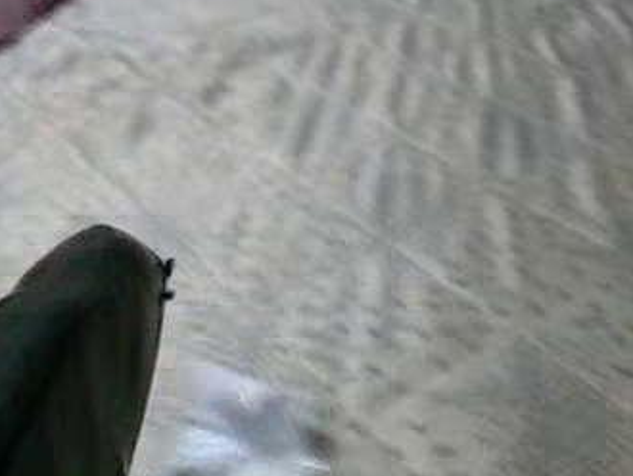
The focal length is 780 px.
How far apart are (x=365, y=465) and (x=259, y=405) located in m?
0.059

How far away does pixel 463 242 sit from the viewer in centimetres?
46.6

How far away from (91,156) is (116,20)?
0.279 meters

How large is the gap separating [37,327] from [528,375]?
337 millimetres

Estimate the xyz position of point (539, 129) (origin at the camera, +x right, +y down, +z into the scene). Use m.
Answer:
(0.167, -0.081, 0.579)

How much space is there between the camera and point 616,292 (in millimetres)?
424

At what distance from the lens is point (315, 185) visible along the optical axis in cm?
52.7

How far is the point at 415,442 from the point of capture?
34.7cm

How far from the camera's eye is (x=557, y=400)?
0.362 meters

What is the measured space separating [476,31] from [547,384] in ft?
1.511

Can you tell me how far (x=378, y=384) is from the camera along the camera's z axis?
37.6 cm

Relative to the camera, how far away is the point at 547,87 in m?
0.641

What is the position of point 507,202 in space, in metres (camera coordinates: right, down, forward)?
(0.123, -0.023, 0.502)

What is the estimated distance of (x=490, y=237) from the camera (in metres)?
0.471

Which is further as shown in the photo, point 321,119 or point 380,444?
point 321,119

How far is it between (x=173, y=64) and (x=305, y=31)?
5.33 inches

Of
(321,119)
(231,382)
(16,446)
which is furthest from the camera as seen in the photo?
(321,119)

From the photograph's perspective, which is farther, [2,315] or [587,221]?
[587,221]

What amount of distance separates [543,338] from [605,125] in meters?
0.252

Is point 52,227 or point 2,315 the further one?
point 52,227

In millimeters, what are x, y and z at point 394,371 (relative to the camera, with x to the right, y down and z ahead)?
(38, 65, 382)

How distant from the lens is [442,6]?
31.41 inches

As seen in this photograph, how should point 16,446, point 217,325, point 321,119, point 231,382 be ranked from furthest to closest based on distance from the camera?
point 321,119
point 217,325
point 231,382
point 16,446
